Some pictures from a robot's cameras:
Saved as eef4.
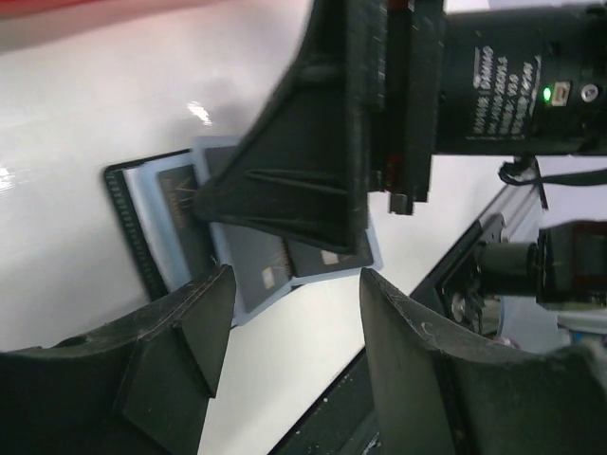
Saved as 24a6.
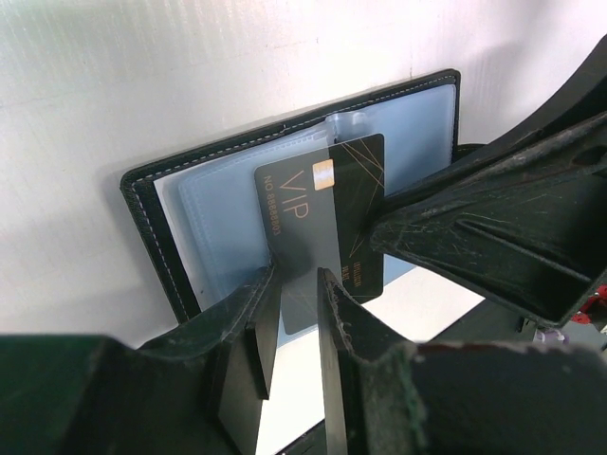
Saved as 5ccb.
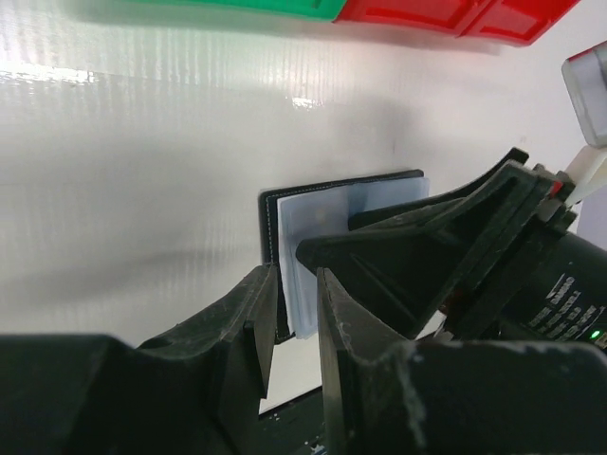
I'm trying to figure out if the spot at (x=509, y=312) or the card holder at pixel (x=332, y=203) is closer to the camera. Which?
spot at (x=509, y=312)
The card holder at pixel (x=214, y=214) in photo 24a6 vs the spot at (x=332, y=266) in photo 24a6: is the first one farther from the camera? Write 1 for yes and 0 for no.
0
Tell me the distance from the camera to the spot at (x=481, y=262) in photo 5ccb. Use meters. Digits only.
0.158
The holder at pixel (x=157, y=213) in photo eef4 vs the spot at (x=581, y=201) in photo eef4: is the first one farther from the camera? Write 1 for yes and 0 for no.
0
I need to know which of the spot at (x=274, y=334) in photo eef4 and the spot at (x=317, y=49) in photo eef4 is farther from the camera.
spot at (x=274, y=334) in photo eef4
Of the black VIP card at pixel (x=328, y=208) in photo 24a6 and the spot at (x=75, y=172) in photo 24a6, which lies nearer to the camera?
spot at (x=75, y=172) in photo 24a6
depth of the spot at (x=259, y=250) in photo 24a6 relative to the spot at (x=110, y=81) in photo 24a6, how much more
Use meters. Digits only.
0.042
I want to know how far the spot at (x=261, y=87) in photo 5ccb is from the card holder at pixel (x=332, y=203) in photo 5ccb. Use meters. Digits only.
0.088
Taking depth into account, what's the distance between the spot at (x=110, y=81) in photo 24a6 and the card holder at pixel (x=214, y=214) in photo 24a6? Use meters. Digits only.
0.051
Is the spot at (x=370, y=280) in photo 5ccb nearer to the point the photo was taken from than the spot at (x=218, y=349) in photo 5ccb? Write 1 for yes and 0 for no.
0
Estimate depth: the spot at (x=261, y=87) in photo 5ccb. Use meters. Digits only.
0.211
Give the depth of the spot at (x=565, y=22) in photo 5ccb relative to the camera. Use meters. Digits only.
0.440
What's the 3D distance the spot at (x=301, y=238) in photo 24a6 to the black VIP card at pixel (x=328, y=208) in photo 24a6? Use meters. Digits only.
0.016
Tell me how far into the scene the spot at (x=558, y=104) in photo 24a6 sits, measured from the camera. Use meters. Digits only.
0.145
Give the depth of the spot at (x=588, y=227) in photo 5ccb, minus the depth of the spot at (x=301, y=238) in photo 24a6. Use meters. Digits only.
0.501
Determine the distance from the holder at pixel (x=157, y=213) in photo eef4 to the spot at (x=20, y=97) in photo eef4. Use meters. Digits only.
0.072
